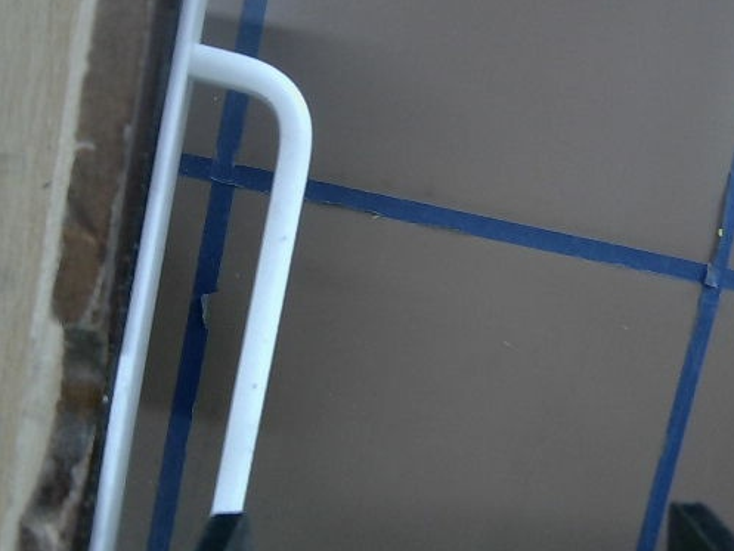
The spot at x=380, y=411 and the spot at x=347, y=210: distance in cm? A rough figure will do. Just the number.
10

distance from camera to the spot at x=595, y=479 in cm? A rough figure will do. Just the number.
34

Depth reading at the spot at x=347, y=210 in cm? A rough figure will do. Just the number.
31

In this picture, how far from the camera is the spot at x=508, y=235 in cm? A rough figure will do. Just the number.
32

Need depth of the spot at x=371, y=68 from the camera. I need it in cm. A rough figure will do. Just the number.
30

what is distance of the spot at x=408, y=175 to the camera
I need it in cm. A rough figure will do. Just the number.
31

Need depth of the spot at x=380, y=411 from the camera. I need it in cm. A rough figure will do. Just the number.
32

